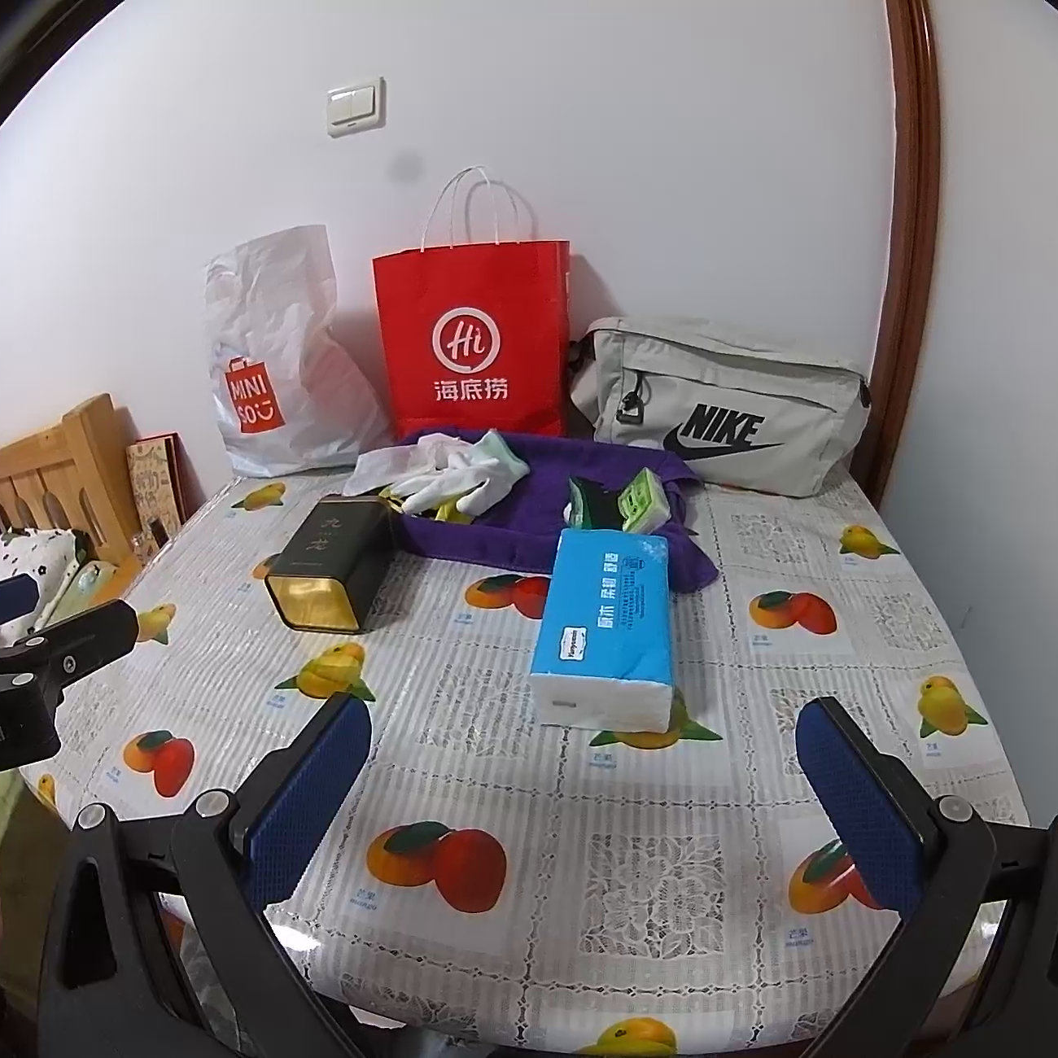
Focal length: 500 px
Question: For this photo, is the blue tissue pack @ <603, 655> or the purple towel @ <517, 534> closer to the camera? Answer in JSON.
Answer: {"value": "blue tissue pack"}

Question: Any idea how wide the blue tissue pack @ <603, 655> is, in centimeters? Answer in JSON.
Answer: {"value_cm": 8}

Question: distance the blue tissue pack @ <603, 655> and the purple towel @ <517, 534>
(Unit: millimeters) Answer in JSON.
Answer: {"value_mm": 174}

